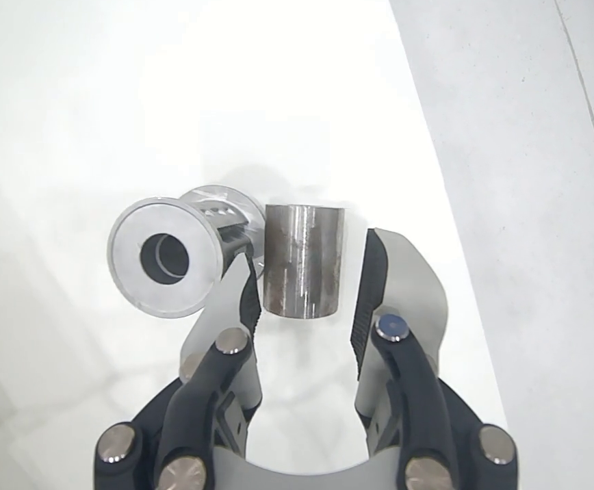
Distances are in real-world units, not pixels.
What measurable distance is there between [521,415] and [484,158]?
56.2cm

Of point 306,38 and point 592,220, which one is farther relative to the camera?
point 592,220

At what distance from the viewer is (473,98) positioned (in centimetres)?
61.7

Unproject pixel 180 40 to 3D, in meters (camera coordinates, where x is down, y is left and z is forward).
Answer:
(-0.104, 0.062, 0.169)

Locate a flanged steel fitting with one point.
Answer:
[163,266]

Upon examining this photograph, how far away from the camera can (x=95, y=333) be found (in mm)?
207

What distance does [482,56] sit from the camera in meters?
0.604

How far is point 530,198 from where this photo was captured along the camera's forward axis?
2.048 feet

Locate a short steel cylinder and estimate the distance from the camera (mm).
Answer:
(303,270), 144 mm

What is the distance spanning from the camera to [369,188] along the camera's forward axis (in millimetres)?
169

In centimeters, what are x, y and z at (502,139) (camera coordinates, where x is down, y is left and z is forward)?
(-20.3, -40.2, 61.8)

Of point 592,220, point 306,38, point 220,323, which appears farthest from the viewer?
point 592,220

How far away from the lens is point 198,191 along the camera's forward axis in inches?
6.82

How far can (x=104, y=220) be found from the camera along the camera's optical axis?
193mm

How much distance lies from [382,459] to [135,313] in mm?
180

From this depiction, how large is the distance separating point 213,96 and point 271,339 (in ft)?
0.447

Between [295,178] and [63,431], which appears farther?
[63,431]

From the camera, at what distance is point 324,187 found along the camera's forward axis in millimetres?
172

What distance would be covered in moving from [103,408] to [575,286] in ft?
2.655
